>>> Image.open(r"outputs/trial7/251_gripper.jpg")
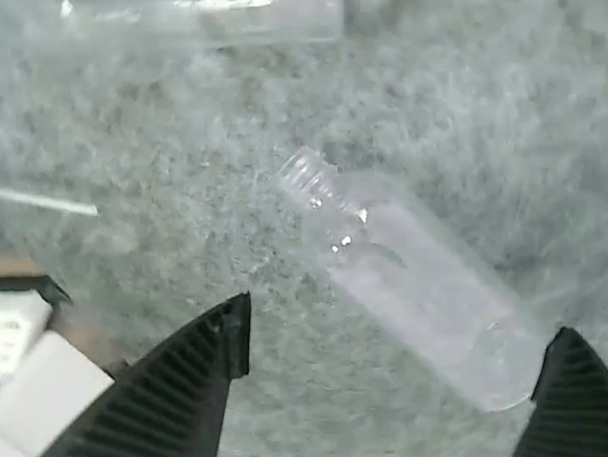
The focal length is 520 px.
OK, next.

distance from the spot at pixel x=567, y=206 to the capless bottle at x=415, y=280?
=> 2.4 in
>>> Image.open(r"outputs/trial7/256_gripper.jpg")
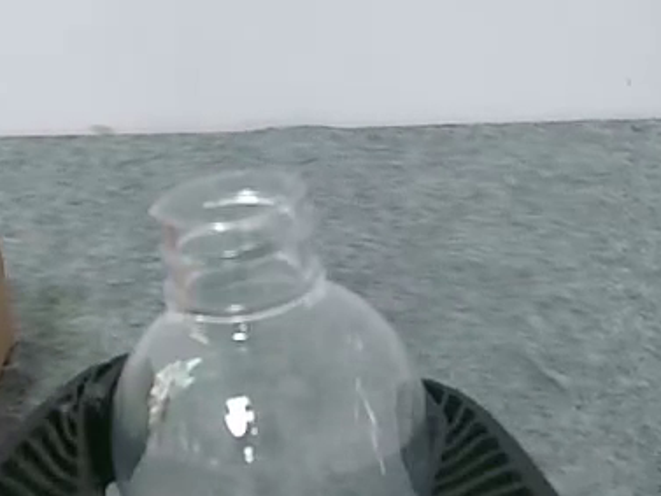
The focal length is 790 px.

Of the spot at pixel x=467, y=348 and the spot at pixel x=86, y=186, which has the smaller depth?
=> the spot at pixel x=467, y=348
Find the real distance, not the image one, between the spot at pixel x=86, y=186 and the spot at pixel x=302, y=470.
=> 13.4 in
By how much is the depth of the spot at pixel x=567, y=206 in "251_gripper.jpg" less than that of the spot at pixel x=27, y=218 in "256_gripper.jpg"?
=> 8.0 in
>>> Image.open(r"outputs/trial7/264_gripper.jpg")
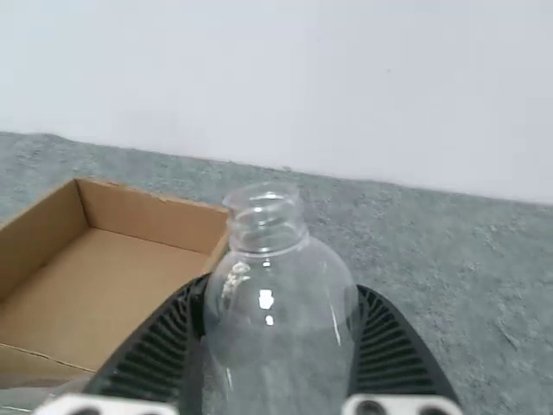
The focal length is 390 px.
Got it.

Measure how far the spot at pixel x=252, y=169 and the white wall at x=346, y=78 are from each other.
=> 6.0 in
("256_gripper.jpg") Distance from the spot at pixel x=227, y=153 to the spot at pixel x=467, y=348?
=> 7.7 in
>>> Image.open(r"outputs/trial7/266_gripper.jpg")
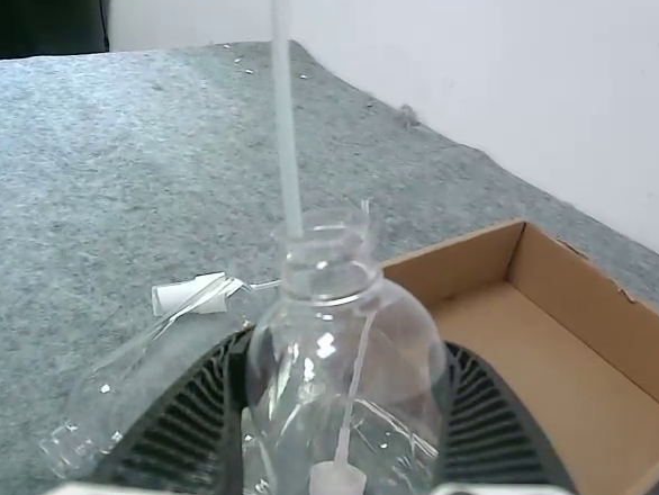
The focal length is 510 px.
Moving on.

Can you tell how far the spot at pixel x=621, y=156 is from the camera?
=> 17.2 in
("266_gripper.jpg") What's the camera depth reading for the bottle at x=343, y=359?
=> 4.2 in
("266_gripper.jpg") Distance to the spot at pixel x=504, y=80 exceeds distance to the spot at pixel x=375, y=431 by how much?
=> 15.2 in
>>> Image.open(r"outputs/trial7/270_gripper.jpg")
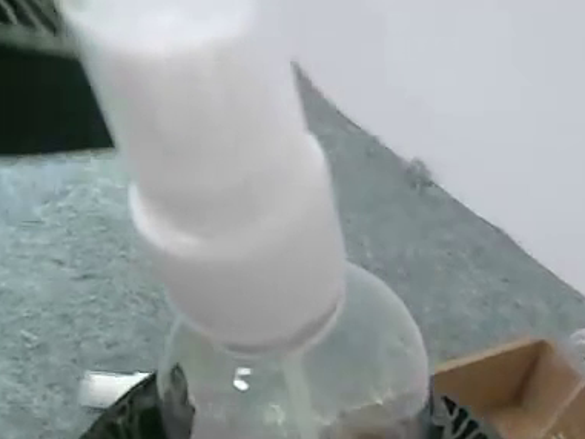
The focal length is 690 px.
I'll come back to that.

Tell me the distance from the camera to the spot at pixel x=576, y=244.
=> 21.4 in
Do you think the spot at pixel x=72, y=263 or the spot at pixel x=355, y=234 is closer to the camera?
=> the spot at pixel x=72, y=263
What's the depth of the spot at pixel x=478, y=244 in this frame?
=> 22.5 in
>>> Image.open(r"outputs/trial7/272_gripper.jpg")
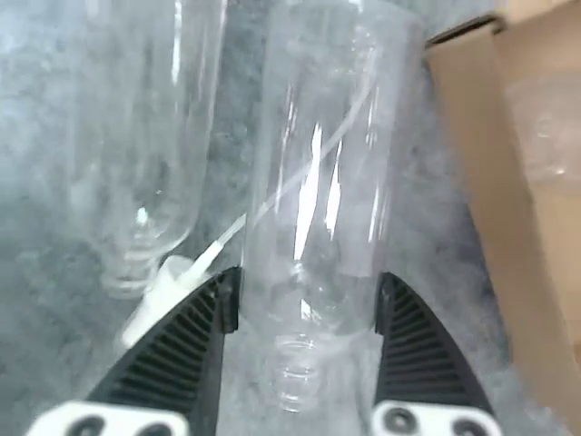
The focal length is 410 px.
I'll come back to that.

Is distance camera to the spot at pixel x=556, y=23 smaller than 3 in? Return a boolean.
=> false
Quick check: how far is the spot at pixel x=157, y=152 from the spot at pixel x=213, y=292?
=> 2.5 in
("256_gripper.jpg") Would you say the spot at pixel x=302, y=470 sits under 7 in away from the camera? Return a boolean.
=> true
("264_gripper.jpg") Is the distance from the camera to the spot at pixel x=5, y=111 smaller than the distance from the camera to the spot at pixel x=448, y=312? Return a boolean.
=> false
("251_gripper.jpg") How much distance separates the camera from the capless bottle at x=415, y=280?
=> 8.0 in
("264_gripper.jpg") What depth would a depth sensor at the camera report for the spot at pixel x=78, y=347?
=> 10.3 in
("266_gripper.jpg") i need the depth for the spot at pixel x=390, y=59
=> 23.2 in
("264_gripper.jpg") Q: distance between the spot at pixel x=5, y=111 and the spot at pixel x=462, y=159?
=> 22.1 in
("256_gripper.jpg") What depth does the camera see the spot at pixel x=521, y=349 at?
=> 13.4 in
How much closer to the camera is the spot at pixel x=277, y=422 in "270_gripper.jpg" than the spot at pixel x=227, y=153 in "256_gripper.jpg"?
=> 14.0 in
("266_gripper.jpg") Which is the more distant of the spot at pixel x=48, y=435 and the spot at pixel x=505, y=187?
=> the spot at pixel x=505, y=187
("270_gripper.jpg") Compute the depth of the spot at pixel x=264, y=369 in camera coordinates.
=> 4.0 in
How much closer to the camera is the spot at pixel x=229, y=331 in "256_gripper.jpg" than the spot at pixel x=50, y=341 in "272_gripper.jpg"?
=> 2.1 in
